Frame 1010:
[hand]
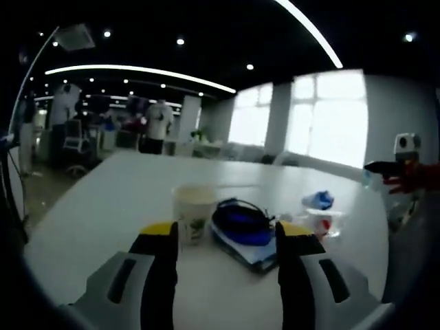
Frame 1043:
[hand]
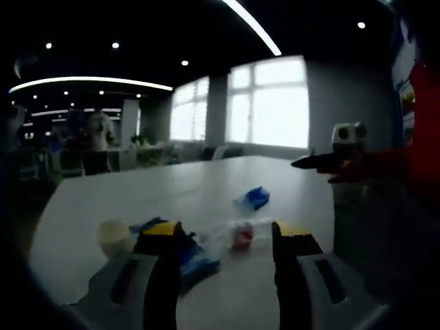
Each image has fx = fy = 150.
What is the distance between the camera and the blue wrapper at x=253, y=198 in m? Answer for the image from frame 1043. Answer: Around 0.53 m
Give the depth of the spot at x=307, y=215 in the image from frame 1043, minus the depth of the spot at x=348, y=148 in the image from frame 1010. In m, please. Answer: -1.36 m
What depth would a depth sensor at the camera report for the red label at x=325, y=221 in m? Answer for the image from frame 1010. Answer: Around 0.23 m
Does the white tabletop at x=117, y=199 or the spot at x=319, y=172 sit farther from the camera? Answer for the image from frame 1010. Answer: The spot at x=319, y=172
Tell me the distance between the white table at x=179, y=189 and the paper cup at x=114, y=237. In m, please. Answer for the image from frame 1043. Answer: Around 0.48 m
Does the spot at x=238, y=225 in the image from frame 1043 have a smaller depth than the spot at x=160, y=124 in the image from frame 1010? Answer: Yes
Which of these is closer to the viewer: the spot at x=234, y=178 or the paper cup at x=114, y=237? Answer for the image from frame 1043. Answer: The paper cup at x=114, y=237
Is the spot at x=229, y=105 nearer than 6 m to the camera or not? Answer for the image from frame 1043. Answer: Yes
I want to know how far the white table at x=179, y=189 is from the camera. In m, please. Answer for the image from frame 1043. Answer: Around 0.64 m
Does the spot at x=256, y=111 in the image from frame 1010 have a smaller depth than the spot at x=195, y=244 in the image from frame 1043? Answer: No
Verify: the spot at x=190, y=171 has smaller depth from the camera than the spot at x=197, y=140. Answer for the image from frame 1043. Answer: Yes
